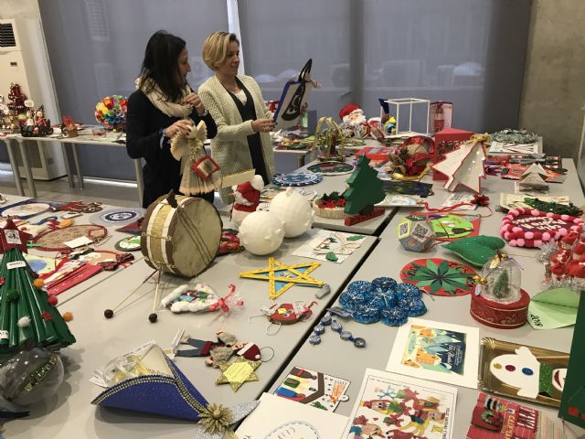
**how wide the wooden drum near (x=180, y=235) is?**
Approximately 0.3 meters.

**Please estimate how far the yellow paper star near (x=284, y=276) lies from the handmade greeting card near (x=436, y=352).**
~0.6 meters

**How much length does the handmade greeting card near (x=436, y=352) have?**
It measures roughly 0.2 meters.

